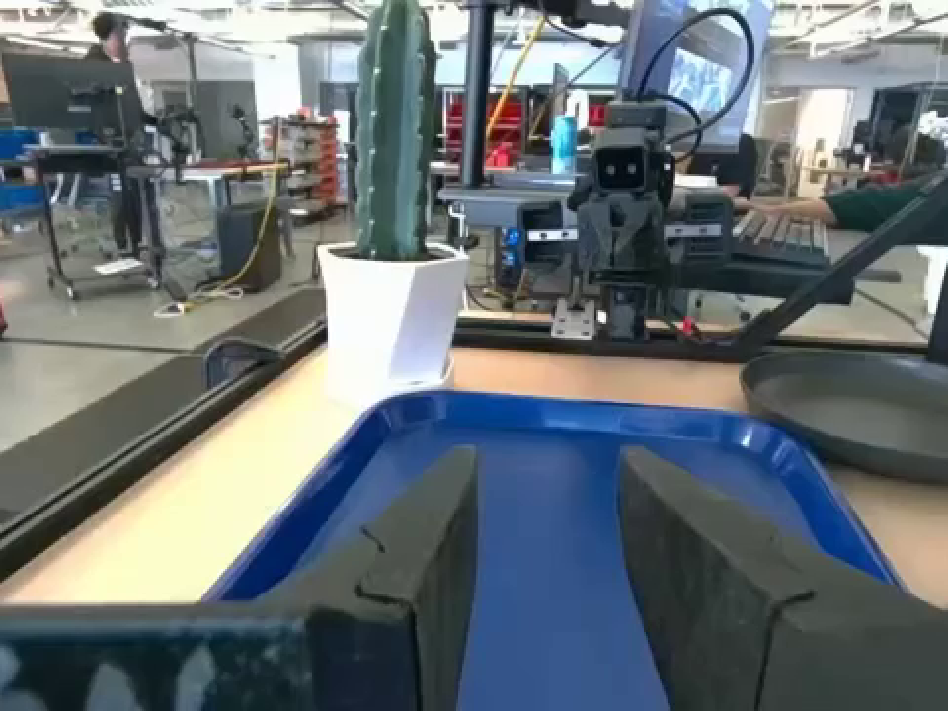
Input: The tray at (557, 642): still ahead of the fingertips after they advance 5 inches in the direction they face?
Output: Yes.
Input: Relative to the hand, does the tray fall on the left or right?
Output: Relative to my fingers, the tray is on my right.
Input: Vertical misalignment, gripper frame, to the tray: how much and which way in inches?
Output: Looking through the wrist camera, the vertical separation between the gripper's forward line and the tray is 7.6 inches down.
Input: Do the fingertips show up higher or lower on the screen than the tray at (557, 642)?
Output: The fingertips are higher in the picture.
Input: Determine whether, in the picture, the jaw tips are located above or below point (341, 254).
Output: In the picture, the jaw tips are below point (341, 254).
